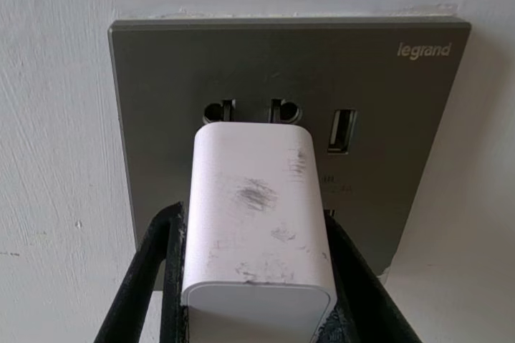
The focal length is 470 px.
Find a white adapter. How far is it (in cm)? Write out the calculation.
Position in the image: (257, 273)
Opposite edges: (185, 254), (329, 260)
Size in pixels = √((329 - 185)² + (260 - 254)²) = 144 px
Real size ≈ 2.9 cm
Depth = focal length × real size / size in pixels = 470 × 2.9 / 144 = 9.5 cm
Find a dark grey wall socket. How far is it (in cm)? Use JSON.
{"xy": [347, 76], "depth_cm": 12.4}
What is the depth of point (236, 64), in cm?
12.2
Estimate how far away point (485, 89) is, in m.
0.13
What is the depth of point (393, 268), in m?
0.18
